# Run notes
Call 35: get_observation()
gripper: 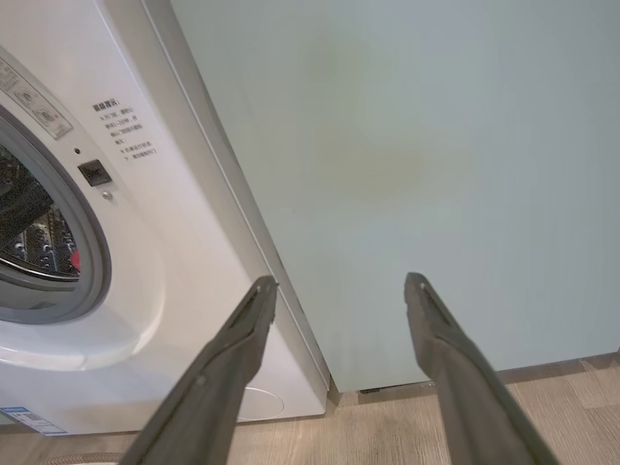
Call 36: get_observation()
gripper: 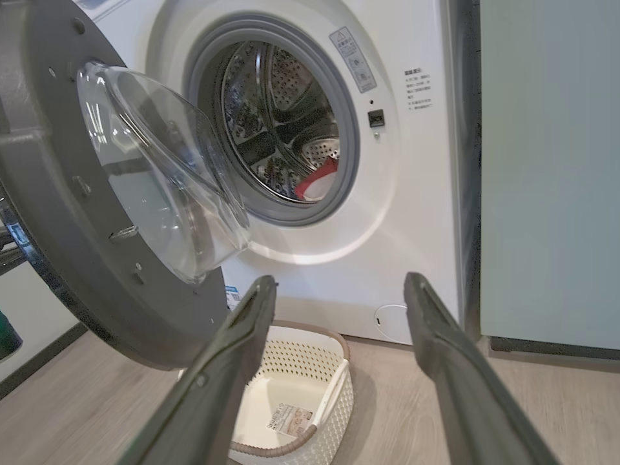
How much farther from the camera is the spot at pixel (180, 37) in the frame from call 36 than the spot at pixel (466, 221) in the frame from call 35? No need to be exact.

21 centimetres

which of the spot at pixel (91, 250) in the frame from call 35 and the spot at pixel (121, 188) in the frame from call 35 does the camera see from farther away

The spot at pixel (91, 250) in the frame from call 35

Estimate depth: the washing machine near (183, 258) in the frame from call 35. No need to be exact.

33 centimetres

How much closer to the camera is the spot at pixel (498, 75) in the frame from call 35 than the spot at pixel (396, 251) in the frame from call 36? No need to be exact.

30 centimetres

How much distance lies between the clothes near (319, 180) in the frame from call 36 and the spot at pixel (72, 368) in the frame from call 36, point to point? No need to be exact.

89 centimetres

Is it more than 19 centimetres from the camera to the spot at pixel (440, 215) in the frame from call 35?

Yes

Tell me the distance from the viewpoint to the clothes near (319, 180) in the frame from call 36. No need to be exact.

69 centimetres

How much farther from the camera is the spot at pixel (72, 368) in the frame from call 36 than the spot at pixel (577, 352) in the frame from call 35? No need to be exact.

53 centimetres

